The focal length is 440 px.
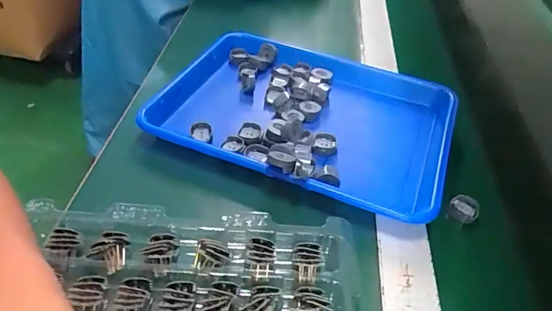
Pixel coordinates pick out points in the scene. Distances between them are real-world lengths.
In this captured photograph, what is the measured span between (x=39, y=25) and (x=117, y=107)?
2.499ft

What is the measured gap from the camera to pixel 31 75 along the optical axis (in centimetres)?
183.6

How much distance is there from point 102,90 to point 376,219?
0.902 m

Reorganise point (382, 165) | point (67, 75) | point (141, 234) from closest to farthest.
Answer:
point (141, 234) → point (382, 165) → point (67, 75)

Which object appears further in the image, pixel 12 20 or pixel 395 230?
pixel 12 20

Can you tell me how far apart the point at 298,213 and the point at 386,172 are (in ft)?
0.407

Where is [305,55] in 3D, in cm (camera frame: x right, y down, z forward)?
(4.2, -14.4, 63.0)

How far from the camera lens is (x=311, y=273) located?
0.355 m

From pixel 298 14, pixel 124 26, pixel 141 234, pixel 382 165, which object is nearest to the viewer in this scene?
pixel 141 234

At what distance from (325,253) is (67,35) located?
6.141 ft

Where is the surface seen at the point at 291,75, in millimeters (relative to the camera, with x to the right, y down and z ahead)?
(22, -108, 594)

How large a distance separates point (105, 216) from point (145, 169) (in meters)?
0.099

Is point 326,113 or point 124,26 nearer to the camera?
point 326,113

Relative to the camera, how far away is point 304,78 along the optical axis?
0.598 meters

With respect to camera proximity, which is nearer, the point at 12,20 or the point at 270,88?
the point at 270,88

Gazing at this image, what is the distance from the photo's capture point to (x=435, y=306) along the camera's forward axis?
1.218 feet

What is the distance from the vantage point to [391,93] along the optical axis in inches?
23.40

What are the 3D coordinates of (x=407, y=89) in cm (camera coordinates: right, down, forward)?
(17.6, -8.9, 58.6)

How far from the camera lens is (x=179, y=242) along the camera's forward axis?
0.377 m

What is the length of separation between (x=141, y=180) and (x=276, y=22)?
1.547 feet

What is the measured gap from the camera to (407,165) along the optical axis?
495 millimetres

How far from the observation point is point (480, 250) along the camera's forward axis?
1.567 ft

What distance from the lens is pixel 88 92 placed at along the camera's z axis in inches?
46.81
